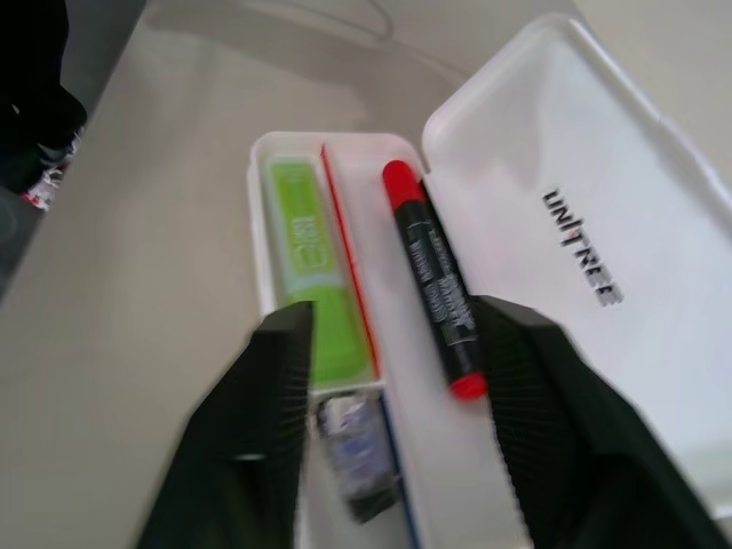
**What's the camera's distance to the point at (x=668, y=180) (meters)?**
0.152 meters

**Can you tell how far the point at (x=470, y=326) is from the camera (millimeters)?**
182 millimeters

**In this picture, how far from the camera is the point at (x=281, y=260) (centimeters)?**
18.8 centimeters

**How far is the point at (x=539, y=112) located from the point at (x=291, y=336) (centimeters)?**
16.4 centimeters

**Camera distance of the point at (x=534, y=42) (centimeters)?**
19.2 centimeters

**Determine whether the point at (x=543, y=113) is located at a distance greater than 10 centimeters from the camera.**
yes

